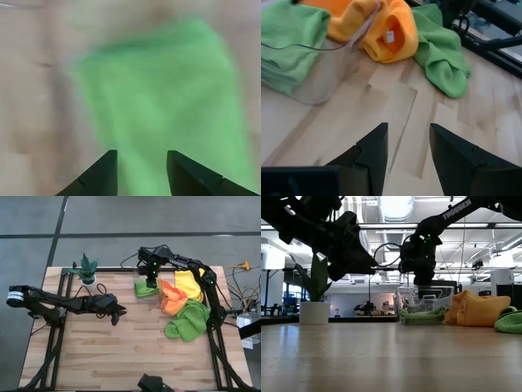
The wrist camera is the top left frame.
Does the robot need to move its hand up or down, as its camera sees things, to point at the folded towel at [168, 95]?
up
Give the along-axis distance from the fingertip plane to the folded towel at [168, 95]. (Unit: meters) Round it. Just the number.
0.06
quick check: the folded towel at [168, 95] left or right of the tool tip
right
